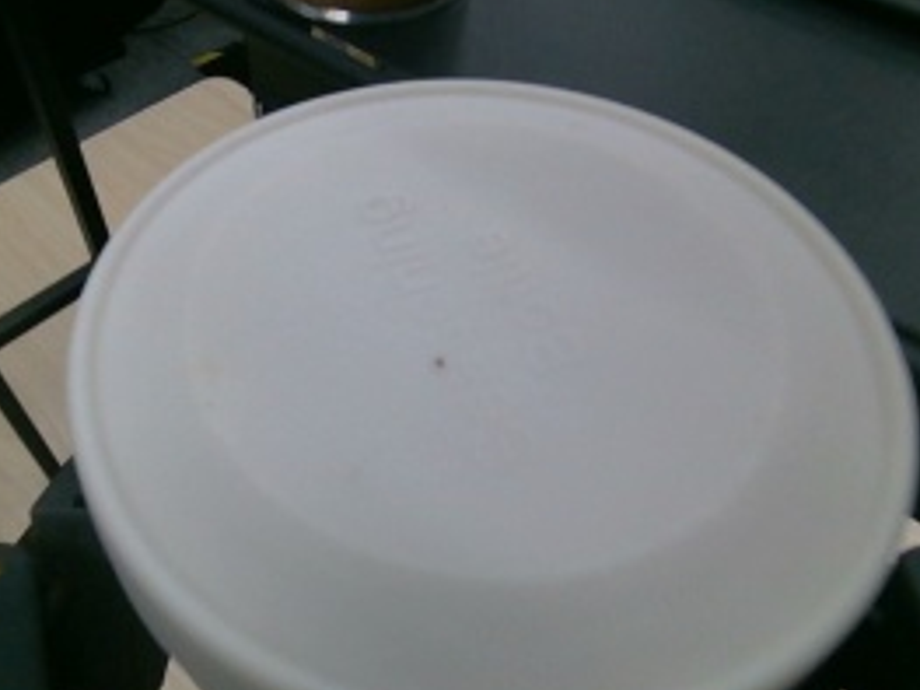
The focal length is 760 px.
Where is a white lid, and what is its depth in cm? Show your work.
Location: (494, 418)
Opposite edges: (86, 477), (906, 384)
Size in pixels = sqrt((906 - 86)^2 + (477 - 384)^2) = 825 px
Physical size: about 7.5 cm
Depth = focal length * physical size / size in pixels = 760 * 7.5 / 825 = 6.9 cm
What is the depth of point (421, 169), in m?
0.087
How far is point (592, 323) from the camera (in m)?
0.075
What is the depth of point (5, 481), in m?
0.478
